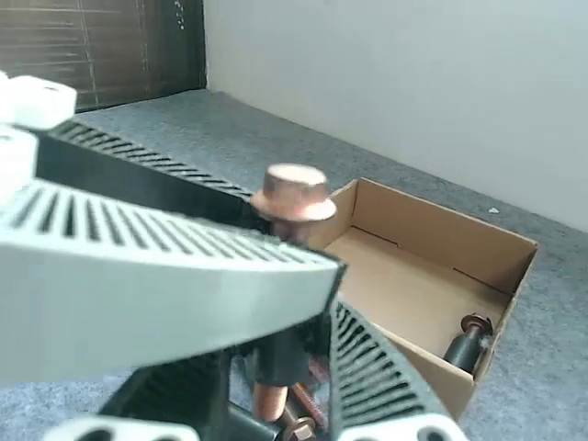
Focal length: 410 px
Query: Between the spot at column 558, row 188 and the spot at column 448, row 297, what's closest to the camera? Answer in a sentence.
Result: When the spot at column 558, row 188 and the spot at column 448, row 297 are compared by distance to the camera, the closer is the spot at column 448, row 297.
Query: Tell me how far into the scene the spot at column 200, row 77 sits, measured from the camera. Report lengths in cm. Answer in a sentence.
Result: The picture puts the spot at column 200, row 77 at a depth of 73.7 centimeters.
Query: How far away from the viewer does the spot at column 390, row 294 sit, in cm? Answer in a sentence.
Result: The depth of the spot at column 390, row 294 is 31.9 centimeters.
